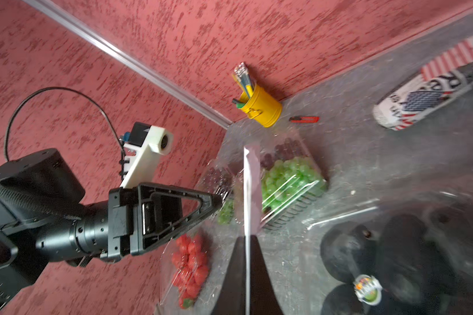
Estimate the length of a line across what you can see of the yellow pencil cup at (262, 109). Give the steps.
True size ≈ 13.7 cm
Endpoints: (243, 92), (276, 121)
Size in pixels = √((276 − 243)² + (121 − 92)²) = 44 px
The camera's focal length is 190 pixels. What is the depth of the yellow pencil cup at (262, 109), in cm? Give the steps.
Distance = focal length × true size ÷ size in pixels = 190 × 13.7 ÷ 44 = 59.2 cm
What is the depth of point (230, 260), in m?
0.08
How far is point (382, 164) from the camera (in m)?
0.31
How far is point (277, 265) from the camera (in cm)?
37.9
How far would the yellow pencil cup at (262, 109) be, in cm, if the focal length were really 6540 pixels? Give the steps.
Distance = focal length × true size ÷ size in pixels = 6540 × 13.7 ÷ 44 = 2036.3 cm
